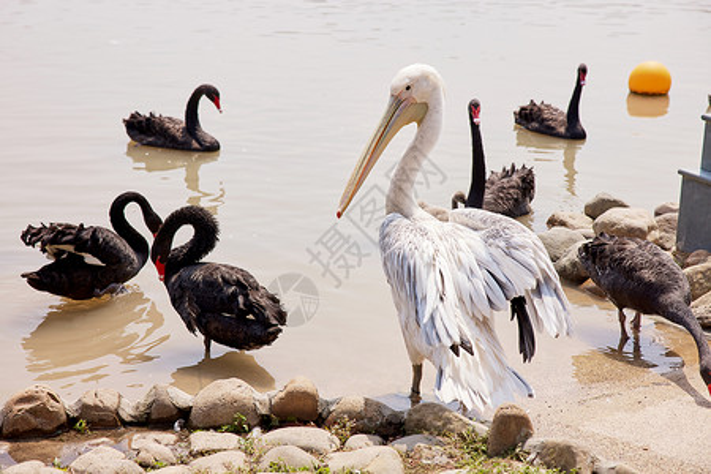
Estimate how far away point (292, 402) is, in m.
4.625
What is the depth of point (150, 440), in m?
4.402
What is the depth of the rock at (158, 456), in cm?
413.3
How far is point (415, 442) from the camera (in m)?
4.254
